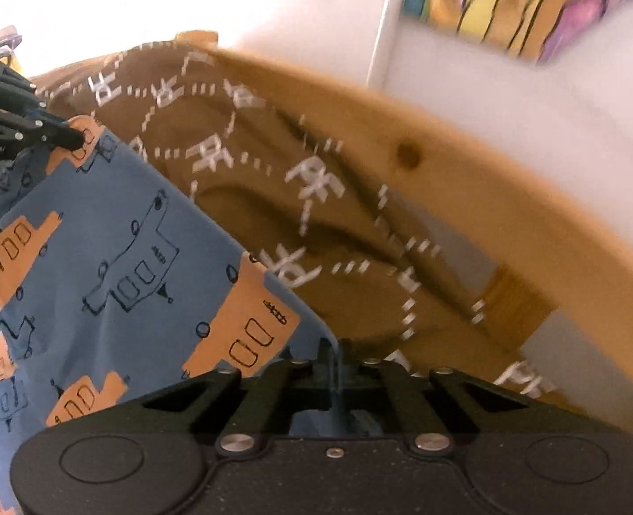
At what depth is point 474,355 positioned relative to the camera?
0.17m

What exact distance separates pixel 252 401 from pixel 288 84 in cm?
27.2

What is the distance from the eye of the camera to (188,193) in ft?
0.70

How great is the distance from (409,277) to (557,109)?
16.9 centimetres

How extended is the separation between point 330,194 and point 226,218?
0.232ft

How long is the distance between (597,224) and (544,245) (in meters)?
0.04

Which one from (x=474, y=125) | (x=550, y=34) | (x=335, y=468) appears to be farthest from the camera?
(x=474, y=125)

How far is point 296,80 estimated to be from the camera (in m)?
0.26

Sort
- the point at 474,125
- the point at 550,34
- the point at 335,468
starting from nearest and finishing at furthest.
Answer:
the point at 335,468, the point at 550,34, the point at 474,125

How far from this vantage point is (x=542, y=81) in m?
0.17

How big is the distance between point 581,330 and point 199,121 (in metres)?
0.31

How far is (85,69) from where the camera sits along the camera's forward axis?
0.24 meters

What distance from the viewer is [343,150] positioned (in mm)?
234

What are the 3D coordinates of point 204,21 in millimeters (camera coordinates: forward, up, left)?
(471, 431, 212)

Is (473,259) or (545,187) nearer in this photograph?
(545,187)

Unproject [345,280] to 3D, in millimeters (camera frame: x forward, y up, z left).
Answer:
(206, -14, -18)

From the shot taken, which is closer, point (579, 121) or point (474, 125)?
point (579, 121)

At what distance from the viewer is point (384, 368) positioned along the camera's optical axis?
9.6 centimetres

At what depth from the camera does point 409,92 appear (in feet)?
0.87

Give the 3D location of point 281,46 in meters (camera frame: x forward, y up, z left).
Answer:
(0.360, 0.268, 0.048)

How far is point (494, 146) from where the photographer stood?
226 mm

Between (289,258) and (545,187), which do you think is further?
(289,258)

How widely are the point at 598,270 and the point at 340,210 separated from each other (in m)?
0.17
